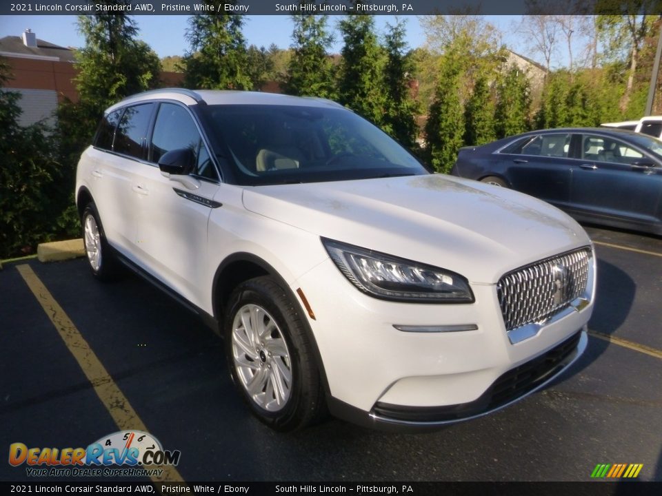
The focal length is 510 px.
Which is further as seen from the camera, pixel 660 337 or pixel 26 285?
pixel 26 285

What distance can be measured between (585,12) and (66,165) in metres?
34.2

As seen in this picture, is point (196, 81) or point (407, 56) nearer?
point (196, 81)

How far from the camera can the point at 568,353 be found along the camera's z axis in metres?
2.72

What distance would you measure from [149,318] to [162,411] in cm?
148

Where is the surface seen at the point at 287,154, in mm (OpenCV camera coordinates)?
(-287, -621, 3361)

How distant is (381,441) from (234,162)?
5.97 feet

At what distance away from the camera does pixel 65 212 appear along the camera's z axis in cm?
689

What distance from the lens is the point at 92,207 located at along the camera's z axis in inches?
198

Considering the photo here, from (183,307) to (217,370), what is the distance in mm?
499

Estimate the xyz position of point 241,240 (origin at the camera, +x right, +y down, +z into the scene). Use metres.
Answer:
(-0.48, -0.04, 2.71)

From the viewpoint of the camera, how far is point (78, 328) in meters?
4.10

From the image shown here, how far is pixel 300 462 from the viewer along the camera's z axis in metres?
2.53

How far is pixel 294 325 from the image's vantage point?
237 cm

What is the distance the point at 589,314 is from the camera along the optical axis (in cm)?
281

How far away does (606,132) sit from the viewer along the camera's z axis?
7.43 m

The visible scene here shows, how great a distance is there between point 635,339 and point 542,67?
38678 mm

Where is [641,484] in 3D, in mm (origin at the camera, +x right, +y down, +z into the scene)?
(1487, 1134, 2420)

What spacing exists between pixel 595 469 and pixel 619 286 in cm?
325

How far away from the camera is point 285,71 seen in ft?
34.2

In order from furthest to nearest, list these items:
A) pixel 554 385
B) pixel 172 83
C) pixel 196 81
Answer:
1. pixel 172 83
2. pixel 196 81
3. pixel 554 385

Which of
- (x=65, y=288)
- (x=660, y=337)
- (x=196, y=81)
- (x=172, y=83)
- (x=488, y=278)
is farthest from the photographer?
(x=172, y=83)

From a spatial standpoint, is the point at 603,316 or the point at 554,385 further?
the point at 603,316
